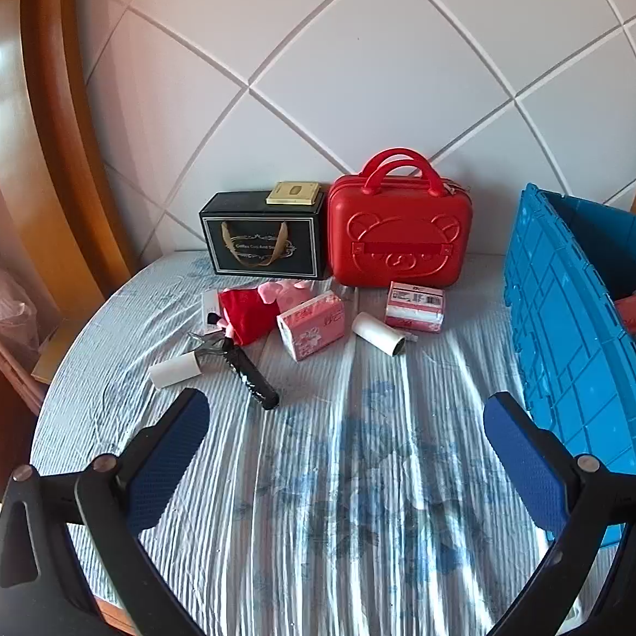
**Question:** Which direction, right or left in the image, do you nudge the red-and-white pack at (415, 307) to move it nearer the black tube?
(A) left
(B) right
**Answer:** (A) left

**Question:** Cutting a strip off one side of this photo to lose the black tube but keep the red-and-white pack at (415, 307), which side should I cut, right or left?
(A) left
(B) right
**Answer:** (A) left

